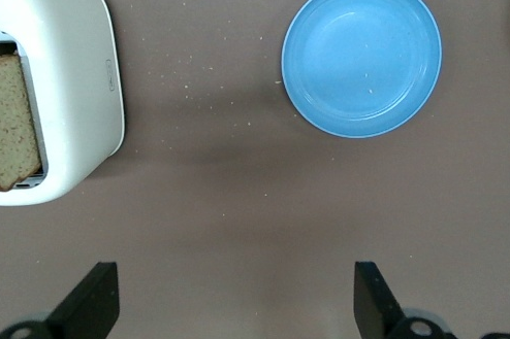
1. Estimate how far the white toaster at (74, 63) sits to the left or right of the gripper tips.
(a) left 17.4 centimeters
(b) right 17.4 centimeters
(a)
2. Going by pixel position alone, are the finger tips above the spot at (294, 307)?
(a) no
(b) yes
(b)
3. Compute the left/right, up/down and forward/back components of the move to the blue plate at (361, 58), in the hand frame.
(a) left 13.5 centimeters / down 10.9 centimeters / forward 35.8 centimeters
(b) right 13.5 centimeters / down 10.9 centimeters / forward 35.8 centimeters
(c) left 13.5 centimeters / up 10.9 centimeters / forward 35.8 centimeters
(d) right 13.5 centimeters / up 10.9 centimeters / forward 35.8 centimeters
(d)
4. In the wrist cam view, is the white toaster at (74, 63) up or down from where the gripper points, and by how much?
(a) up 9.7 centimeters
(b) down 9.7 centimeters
(a)
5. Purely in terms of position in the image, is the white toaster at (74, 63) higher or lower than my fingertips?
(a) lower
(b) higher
(b)
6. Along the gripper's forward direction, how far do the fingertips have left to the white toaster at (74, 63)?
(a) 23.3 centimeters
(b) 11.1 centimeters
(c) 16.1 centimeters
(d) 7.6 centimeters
(a)
